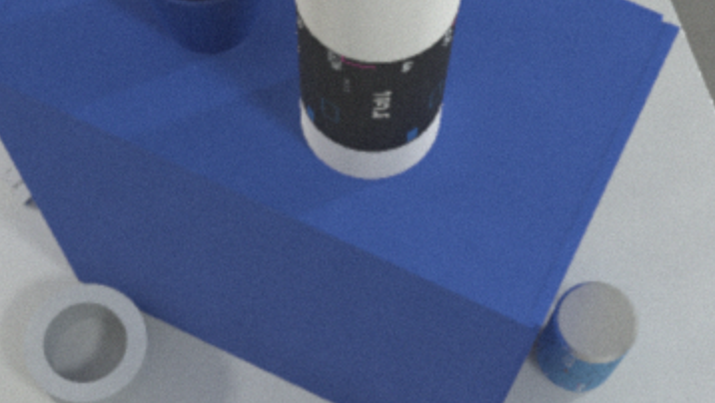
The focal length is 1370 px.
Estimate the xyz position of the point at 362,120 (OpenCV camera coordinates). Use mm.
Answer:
(3, -46, 786)

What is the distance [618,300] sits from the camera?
46.65 inches

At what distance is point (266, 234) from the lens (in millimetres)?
907

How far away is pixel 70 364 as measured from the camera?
1268 millimetres

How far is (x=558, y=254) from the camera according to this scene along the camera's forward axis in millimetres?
846

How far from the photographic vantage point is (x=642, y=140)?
136.3cm

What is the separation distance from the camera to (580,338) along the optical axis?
46.12 inches

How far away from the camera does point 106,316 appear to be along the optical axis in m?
1.275

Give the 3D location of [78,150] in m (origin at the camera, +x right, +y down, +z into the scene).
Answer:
(-0.190, -0.035, 0.935)

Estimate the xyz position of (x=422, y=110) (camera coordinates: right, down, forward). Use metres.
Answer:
(0.037, -0.052, 0.796)

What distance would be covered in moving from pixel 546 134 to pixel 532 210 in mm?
53

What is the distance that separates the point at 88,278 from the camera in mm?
1267

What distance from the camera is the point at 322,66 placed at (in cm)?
74.7
